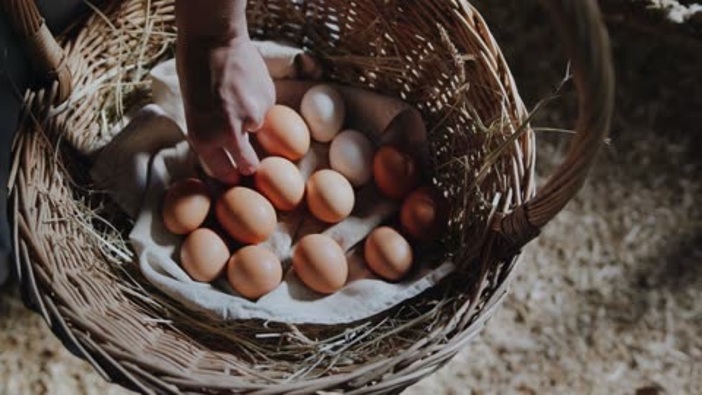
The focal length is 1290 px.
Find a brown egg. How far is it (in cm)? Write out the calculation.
Location: (246, 215)
Opposite edges: (220, 198), (271, 233)
Size in pixels = sqrt((271 - 220)**2 + (233 - 198)**2) = 62 px
Real size ~ 5.4 cm
Depth = focal length * real size / size in pixels = 1290 * 5.4 / 62 = 112.4 cm
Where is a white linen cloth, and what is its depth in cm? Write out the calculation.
Location: (173, 160)
Opposite edges: (100, 157), (451, 265)
Size in pixels = sqrt((451 - 100)**2 + (265 - 157)**2) = 367 px
Real size ~ 33.0 cm
Depth = focal length * real size / size in pixels = 1290 * 33.0 / 367 = 116.0 cm
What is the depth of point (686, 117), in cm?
140.8
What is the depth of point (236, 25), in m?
1.073
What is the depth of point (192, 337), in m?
1.117
